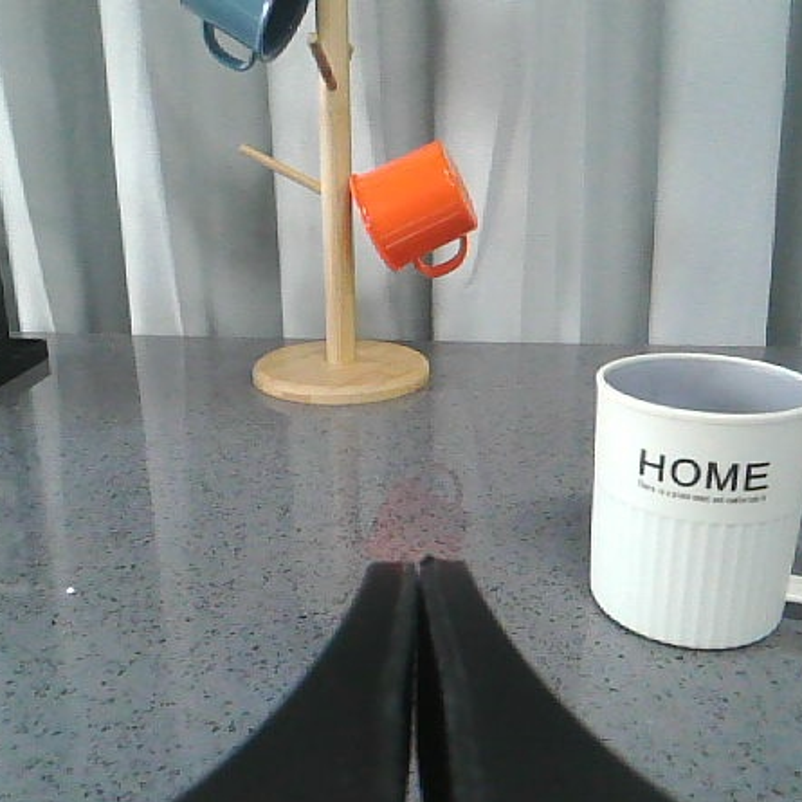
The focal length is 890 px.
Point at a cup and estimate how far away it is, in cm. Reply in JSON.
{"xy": [705, 437], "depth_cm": 30.8}
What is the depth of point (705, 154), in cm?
68.8
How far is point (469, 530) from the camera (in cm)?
43.5
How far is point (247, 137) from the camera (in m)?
0.752
